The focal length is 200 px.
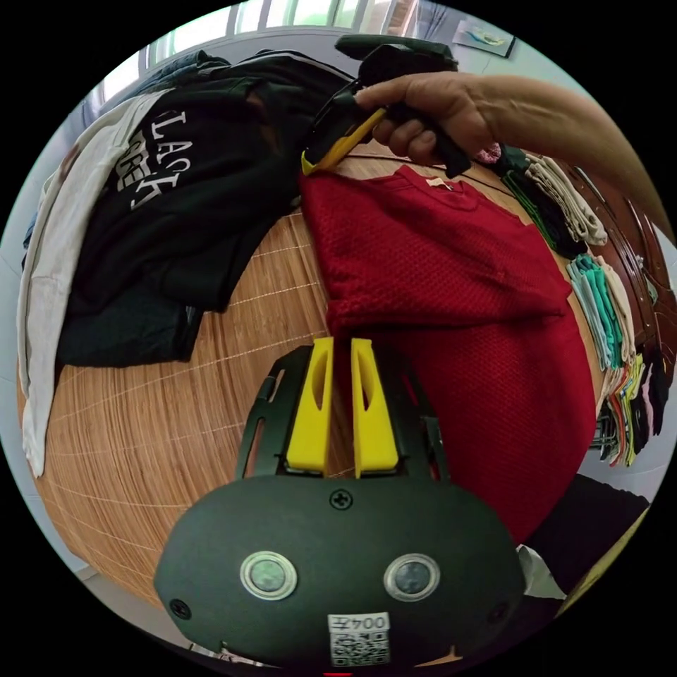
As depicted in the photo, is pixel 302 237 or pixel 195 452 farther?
pixel 302 237

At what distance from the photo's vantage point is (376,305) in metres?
0.162

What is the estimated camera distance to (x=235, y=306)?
17.6 cm

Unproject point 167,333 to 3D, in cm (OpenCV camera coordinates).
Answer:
(-15.1, -1.1, 13.4)

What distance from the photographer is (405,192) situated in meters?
0.250

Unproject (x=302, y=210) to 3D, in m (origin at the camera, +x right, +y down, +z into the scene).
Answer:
(-0.049, -0.175, 0.220)

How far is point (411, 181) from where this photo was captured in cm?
25.7

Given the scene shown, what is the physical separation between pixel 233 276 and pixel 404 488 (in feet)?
0.702

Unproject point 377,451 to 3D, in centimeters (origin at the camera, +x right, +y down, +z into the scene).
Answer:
(1.4, 3.8, 6.6)

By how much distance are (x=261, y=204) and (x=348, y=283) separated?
0.141 metres

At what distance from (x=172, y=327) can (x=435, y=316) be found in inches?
9.59

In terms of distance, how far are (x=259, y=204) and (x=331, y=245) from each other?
102mm

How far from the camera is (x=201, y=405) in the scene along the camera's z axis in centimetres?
14.6

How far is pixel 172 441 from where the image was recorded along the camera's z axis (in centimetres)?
13.0

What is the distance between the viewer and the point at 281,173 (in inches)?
6.99

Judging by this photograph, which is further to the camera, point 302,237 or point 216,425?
point 302,237

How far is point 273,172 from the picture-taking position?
0.170 metres

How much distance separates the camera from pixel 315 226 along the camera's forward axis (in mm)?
183

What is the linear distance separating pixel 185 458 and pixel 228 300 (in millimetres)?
155

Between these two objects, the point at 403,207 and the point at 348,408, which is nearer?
the point at 348,408

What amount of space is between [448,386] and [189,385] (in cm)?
24.3
